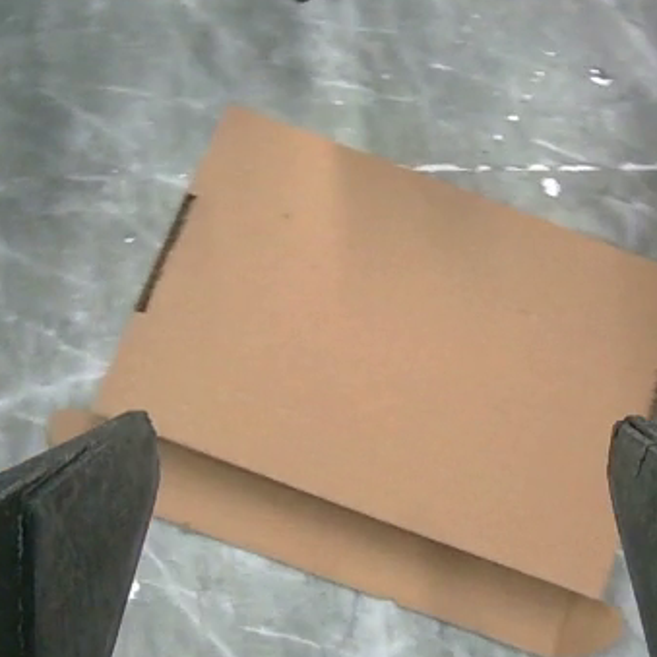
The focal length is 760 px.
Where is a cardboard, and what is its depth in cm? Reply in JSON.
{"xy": [386, 367], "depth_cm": 28.8}
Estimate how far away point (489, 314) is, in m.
0.294
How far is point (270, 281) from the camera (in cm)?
29.0
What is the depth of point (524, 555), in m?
0.280
